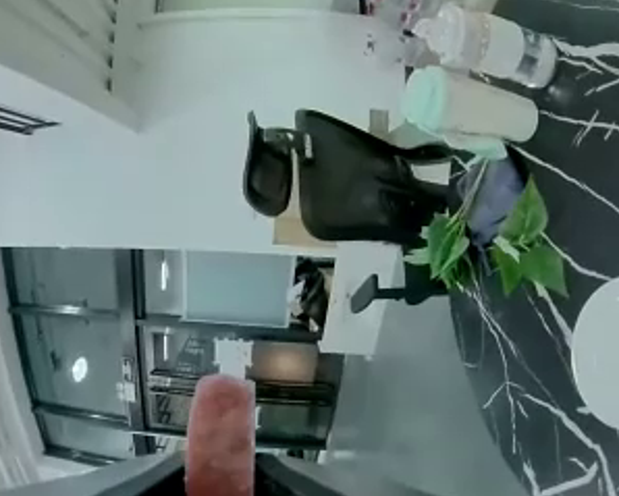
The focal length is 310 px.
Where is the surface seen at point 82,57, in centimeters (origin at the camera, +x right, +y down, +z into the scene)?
(-178.6, -172.7, 206.7)

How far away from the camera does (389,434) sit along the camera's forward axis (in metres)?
2.323

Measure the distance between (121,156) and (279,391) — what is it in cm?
335.4

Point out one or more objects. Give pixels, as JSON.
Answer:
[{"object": "reddish raw meat slab", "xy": [221, 461]}]

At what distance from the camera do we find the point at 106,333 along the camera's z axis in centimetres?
336.1

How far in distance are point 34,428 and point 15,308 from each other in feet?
6.906

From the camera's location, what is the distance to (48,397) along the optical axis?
3366mm

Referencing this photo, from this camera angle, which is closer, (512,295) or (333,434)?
(512,295)

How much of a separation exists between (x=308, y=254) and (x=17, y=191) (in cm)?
339.8

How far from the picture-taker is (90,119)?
2.164 m

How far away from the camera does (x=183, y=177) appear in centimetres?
295.7

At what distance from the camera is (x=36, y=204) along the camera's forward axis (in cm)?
270.3

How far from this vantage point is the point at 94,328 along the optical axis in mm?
3334

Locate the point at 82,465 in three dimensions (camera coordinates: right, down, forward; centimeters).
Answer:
(-358.1, 350.7, 340.4)

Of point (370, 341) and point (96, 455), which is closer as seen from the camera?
point (370, 341)

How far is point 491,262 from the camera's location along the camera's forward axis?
562 millimetres

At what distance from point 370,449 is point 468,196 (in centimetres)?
279.5

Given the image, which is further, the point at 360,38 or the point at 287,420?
the point at 287,420
